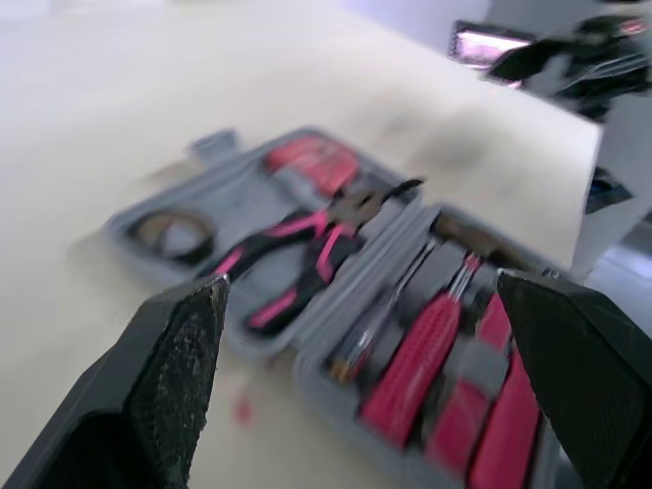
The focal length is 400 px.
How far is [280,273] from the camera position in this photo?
0.697ft

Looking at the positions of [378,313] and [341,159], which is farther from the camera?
[341,159]

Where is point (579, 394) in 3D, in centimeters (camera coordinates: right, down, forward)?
(4.5, 2.7, 7.2)

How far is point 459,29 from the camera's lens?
358mm

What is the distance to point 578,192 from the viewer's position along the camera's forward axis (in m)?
0.425

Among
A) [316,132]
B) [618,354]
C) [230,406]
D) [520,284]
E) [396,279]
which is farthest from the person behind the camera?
[316,132]

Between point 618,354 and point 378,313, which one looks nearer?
point 618,354

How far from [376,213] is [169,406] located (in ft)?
0.712

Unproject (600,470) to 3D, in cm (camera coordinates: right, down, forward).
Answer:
(4.5, 3.7, 6.6)

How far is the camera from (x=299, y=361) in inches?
6.81

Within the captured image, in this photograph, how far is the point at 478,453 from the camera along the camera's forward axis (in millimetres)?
169

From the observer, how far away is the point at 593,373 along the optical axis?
6.8 centimetres

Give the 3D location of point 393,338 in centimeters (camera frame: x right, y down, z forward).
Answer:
(3.4, 4.9, 21.0)

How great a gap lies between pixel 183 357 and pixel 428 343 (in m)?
0.160

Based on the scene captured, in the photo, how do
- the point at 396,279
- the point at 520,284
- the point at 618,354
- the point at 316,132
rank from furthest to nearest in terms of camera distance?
1. the point at 316,132
2. the point at 396,279
3. the point at 520,284
4. the point at 618,354

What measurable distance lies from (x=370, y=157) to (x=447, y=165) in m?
0.099

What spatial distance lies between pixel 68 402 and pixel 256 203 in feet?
0.648

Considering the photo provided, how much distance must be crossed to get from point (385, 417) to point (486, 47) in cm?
32.3

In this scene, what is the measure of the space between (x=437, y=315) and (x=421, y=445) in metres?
0.075

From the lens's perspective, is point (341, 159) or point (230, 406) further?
point (341, 159)

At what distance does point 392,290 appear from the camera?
23.0cm

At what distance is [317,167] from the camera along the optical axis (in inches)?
11.28

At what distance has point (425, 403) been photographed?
0.182 meters
